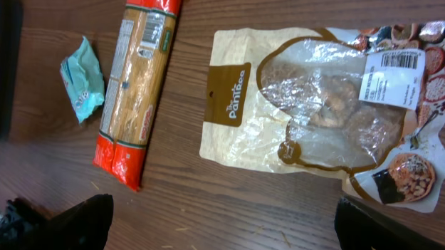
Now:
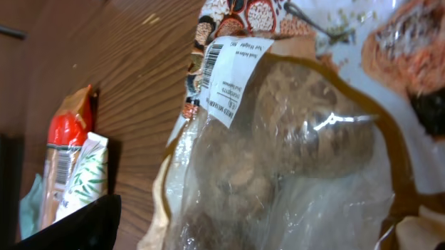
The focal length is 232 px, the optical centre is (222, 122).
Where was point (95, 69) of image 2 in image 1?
out of view
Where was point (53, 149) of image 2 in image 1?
[137, 10]
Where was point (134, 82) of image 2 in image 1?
out of view
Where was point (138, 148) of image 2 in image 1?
[251, 23]
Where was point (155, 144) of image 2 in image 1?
[274, 22]
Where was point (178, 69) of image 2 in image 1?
out of view
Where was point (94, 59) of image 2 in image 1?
out of view
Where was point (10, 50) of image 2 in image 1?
out of view
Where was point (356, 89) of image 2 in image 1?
out of view
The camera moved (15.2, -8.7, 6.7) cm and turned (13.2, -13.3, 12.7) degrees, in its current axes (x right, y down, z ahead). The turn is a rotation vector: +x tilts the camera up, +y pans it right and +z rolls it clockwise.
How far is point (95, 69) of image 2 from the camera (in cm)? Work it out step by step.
Match in image 1: out of view, so can't triangulate
Depth by eye ≈ 29.0 cm
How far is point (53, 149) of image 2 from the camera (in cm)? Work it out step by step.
Match in image 1: (137, 10)
Lens distortion: small
Without the rotation = (137, 10) rotated by (-13.2, 13.3, -12.7) degrees = (184, 87)
Parallax in x = 184 − 53 = 131 px
Pixels from centre = 184 − 222 = -38 px
Depth = (focal length × move right − pixels from centre × move ahead) ÷ parallax = (232 × 15.2 − (-38) × 6.7) ÷ 131 = (3526.4 − (-254.6)) ÷ 131 = 3781 ÷ 131 = 28.9 cm
